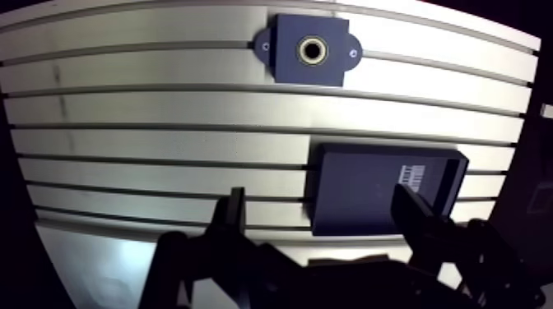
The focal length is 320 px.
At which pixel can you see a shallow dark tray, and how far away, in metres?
(354, 189), 0.408 metres

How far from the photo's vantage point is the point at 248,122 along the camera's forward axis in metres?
0.374

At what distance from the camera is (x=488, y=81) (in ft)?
1.118

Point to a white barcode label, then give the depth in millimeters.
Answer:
(414, 176), 399 millimeters

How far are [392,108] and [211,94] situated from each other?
0.218 meters

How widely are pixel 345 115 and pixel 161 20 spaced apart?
241 mm

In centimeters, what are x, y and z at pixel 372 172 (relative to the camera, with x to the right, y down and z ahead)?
(14.1, 1.9, 39.7)

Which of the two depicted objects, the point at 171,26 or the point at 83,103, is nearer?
the point at 171,26

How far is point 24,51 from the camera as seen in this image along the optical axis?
0.322m

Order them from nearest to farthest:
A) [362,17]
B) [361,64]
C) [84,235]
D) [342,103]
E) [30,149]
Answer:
[362,17] < [361,64] < [342,103] < [30,149] < [84,235]

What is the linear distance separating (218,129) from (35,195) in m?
0.346

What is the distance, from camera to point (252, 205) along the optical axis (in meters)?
0.428

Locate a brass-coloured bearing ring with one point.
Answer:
(313,50)

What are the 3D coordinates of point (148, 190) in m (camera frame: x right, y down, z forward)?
(-0.164, 0.046, 0.425)

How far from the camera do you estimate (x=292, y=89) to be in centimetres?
36.0

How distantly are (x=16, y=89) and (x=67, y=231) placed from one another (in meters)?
0.244

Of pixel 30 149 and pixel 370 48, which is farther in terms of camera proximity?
pixel 30 149

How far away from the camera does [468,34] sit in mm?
320

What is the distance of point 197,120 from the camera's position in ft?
1.220

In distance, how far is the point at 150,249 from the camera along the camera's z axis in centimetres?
45.1

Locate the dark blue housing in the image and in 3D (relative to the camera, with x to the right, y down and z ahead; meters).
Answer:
(288,51), at (0.024, -0.109, 0.312)
